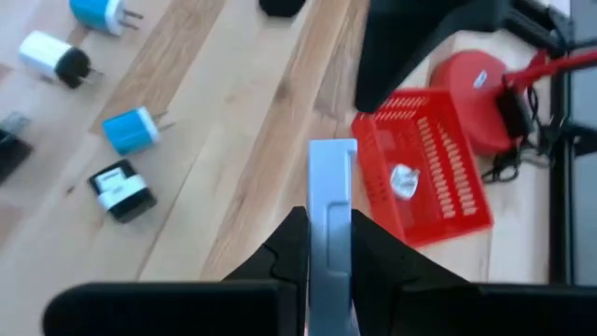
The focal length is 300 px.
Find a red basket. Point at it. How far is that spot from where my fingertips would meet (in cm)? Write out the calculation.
Where the fingertips would meet: at (328, 221), depth ≈ 10.9 cm
Red basket: at (411, 135), depth ≈ 36.7 cm
Ahead = object depth - fingertip depth = 36.7 - 10.9 = 25.8 cm
Right of the fingertips ≈ 12.6 cm
Down from the fingertips ≈ -5.9 cm
Total distance = √(ahead² + right² + down²) = √(25.8² + 12.6² + (-5.9)²) = 29.3 cm
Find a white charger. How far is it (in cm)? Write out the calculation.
Location: (48, 55)
Edges: (51, 78), (67, 43)
Size in the image = √((67 - 51)² + (78 - 43)²) = 38 px
Actual size ≈ 3.1 cm
Depth = focal length · actual size / size in the image = 300 · 3.1 / 38 = 24.5 cm
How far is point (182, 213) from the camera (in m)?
0.264
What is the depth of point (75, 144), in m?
0.250
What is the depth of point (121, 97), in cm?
27.2
